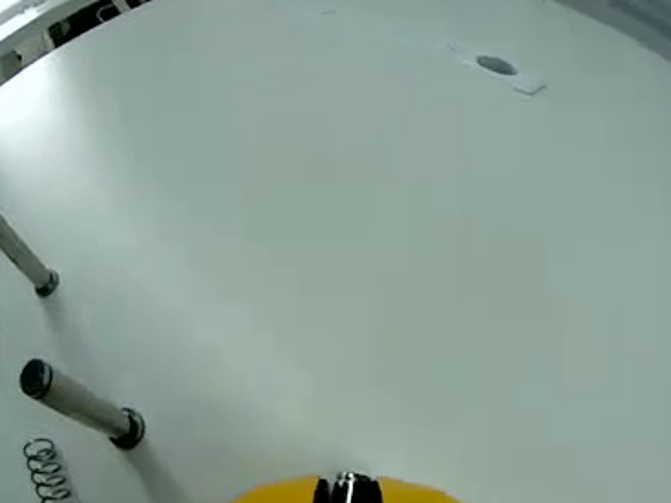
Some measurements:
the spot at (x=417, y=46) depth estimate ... 33.2 cm
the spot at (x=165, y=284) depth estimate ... 16.6 cm
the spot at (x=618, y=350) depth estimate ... 13.8 cm
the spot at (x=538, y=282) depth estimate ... 16.2 cm
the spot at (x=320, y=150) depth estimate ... 22.2 cm
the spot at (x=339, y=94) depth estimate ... 26.6 cm
